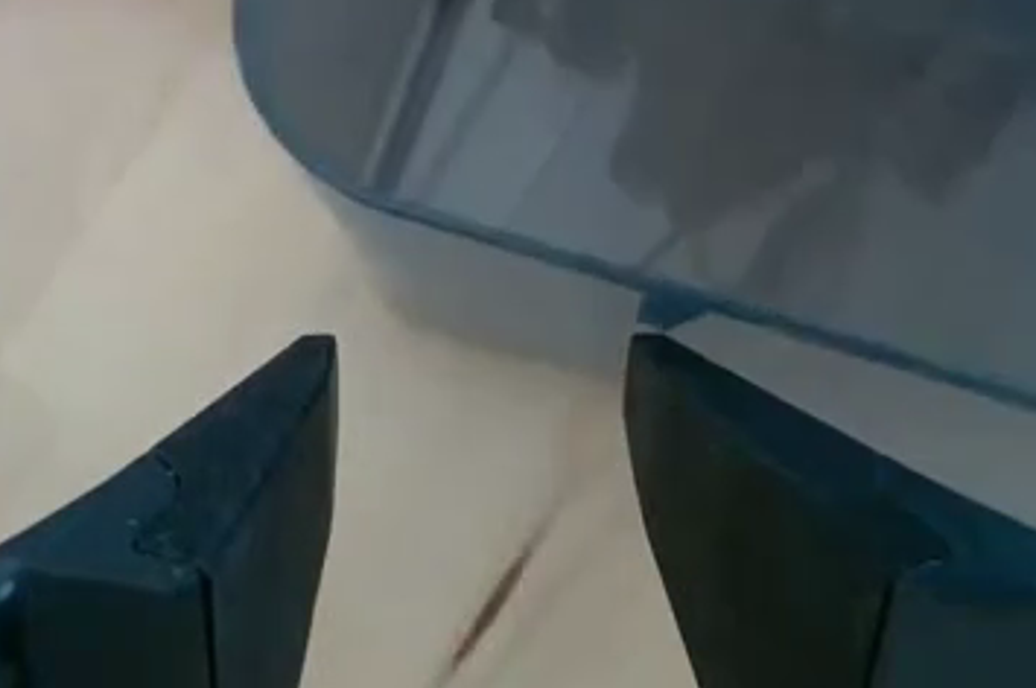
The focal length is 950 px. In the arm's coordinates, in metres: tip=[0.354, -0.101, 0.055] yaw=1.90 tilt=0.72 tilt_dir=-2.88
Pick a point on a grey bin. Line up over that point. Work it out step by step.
Grey bin: at (801, 45)
Where the gripper would land: (434, 435)
Gap right in the picture ~ 0.075 m
Gap up in the picture ~ 0.076 m
Picture right, in the arm's axes = (cos(yaw), sin(yaw)) = (cos(1.90), sin(1.90)) = (-0.323, 0.946)
Picture up, in the arm's axes = (-sin(yaw), cos(yaw)) = (-0.946, -0.323)
Move = gap right * picture right + gap up * picture up = 0.075 * (-0.323, 0.946) + 0.076 * (-0.946, -0.323) = (-0.096, 0.046) m
Goal = tip + move = (0.354, -0.101) + (-0.096, 0.046) = (0.258, -0.055) m
Distance to move = sqrt((-0.096)**2 + 0.046**2) = 0.106 m
Lined up before moving (within 0.02 m)? 0.106 >= 0.02, so no
